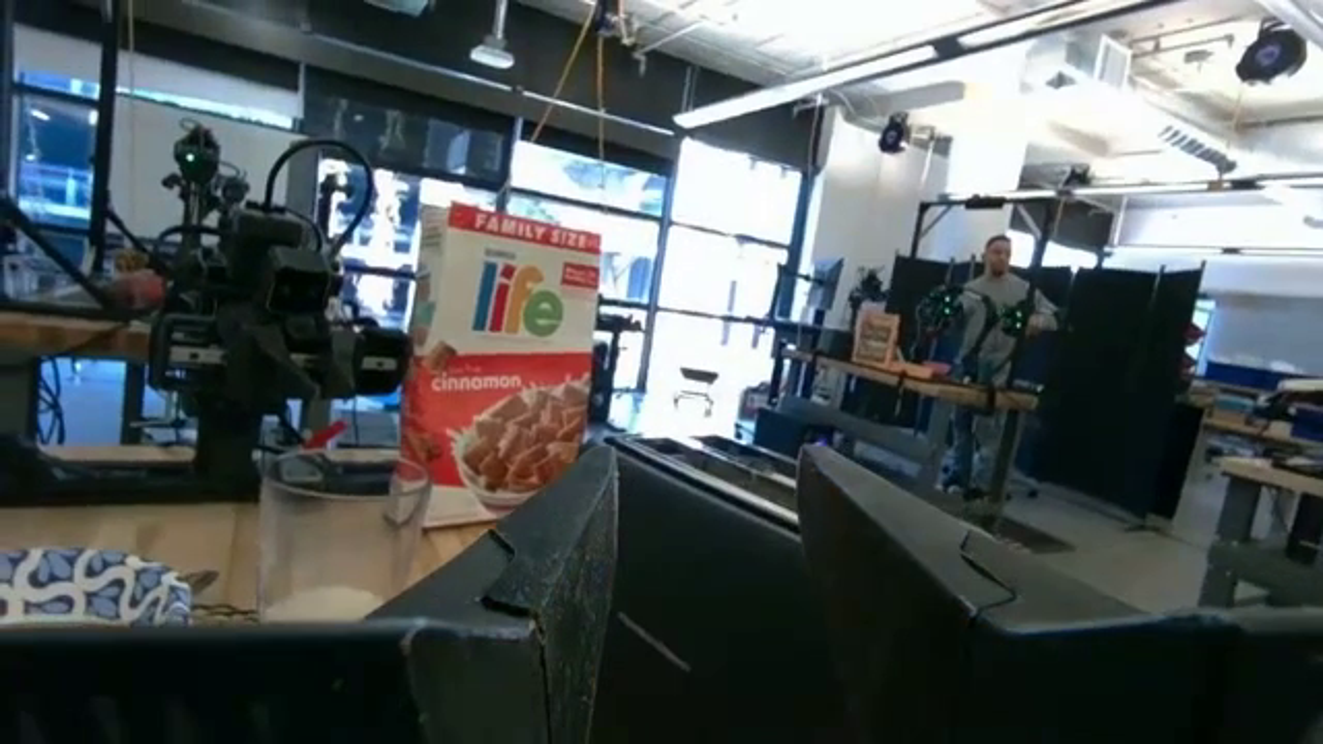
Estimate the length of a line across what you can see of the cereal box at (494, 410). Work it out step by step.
Actual span ≈ 31.0 cm
Endpoints: (484, 520), (512, 217)
Span in pixels = √((512 − 484)² + (520 − 217)²) = 304 px
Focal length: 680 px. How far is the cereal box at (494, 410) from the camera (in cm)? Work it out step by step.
Distance from the camera = focal length × actual span / span in pixels = 680 × 31.0 / 304 = 69.3 cm
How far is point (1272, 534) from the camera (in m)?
2.17
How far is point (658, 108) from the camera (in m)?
5.46
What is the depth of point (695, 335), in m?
5.70
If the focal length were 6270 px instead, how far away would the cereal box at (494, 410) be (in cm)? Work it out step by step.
Distance from the camera = focal length × actual span / span in pixels = 6270 × 31.0 / 304 = 639.4 cm
